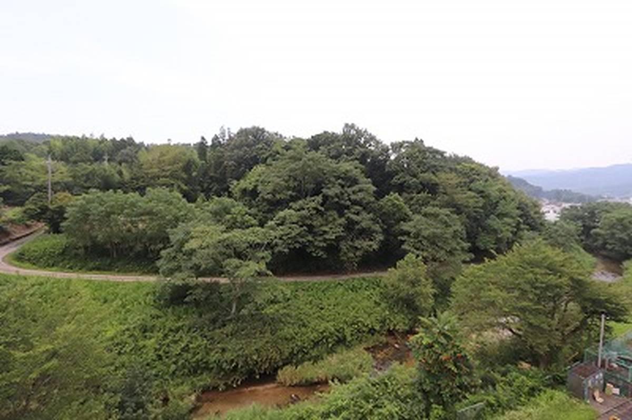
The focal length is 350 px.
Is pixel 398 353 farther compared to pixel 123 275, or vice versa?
pixel 123 275

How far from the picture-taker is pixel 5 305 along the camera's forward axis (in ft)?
28.6

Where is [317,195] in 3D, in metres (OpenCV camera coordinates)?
(0.09, -0.99, 23.72)

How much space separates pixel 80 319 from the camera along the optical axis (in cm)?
1036

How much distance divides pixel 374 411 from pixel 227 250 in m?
9.78

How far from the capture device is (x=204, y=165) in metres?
32.9

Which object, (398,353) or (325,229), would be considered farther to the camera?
(325,229)

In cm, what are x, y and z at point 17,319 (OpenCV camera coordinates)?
(-768, 282, 893)

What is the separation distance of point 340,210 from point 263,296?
348 inches

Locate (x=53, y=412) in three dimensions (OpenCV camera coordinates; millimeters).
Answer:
(-6644, 5138, 8789)

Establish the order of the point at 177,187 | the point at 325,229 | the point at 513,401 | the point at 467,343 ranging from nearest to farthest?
1. the point at 513,401
2. the point at 467,343
3. the point at 325,229
4. the point at 177,187

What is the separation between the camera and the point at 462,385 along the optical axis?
1021 cm

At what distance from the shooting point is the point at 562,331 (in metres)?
13.1

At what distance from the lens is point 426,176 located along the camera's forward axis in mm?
25938

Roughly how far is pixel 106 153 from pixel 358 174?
34.2 m

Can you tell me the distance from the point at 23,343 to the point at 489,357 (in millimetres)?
15902

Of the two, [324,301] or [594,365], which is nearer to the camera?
[594,365]

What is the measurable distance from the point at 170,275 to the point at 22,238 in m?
18.2

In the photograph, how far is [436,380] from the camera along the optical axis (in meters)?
10.1

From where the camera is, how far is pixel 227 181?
1228 inches

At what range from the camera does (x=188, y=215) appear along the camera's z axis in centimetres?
2206

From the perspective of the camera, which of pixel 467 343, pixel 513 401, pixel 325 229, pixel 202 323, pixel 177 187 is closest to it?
pixel 513 401

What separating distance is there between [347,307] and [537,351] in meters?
9.15
